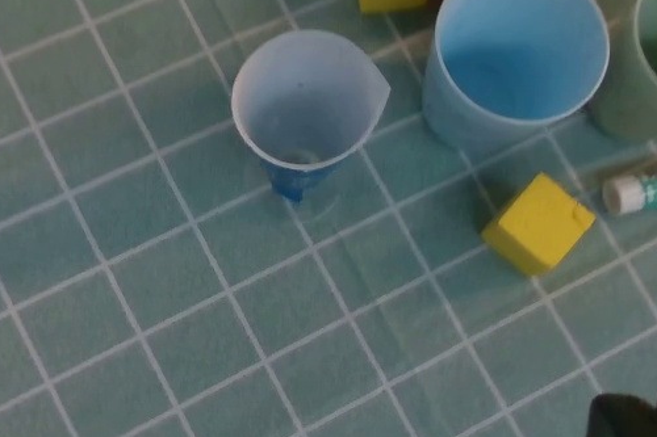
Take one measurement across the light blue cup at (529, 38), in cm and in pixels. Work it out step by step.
Real size ≈ 9.1 cm
Endpoints: (424, 97), (595, 3)
Size in the image = √((595 − 424)² + (97 − 3)²) = 195 px
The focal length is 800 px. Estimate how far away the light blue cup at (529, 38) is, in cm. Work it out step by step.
Distance = focal length × real size / size in the image = 800 × 9.1 / 195 = 37.3 cm
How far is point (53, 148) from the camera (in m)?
0.405
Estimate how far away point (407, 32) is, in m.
0.434
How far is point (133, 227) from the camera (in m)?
0.401
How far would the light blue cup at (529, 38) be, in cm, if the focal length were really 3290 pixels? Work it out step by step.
Distance = focal length × real size / size in the image = 3290 × 9.1 / 195 = 153.5 cm
